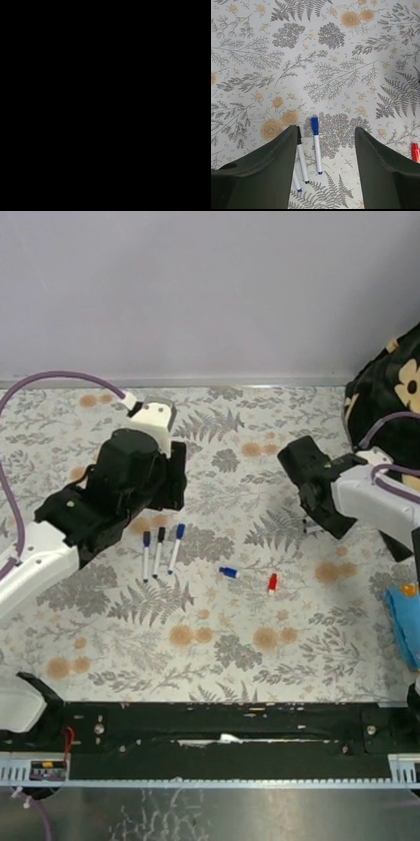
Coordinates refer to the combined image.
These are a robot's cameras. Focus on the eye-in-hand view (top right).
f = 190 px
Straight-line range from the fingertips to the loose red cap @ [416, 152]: 27.5 cm.
